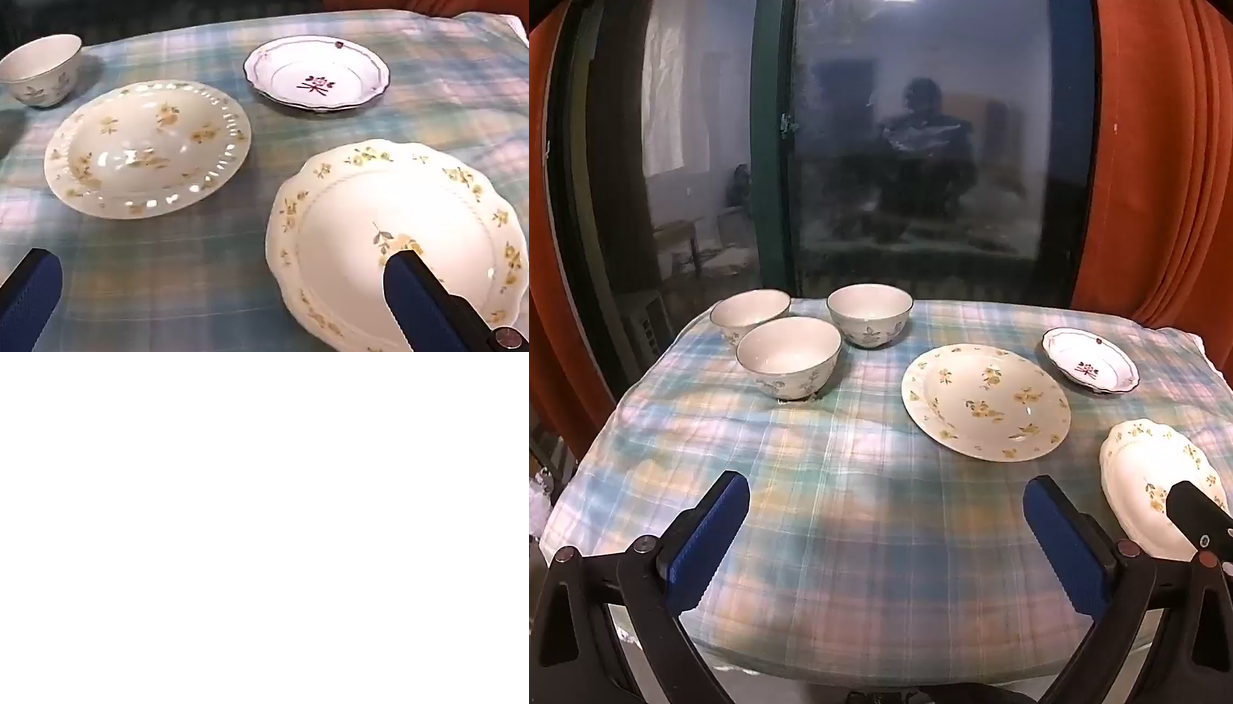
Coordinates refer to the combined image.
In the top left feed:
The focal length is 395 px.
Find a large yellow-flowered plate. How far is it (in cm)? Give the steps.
Position in the image: (149, 148)
Endpoints: (46, 179), (248, 118)
Size in pixels = √((248 − 46)² + (179 − 118)²) = 211 px
Real size ≈ 20.3 cm
Depth = focal length × real size ÷ size in pixels = 395 × 20.3 ÷ 211 = 38.0 cm
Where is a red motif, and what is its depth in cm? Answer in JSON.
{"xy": [315, 79], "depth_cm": 48.1}
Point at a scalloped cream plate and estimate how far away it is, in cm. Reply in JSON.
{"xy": [391, 234], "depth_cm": 29.8}
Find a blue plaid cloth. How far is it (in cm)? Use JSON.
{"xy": [162, 318], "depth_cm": 26.6}
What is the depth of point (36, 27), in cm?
78.1
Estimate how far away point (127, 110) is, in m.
0.436
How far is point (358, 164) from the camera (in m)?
0.337
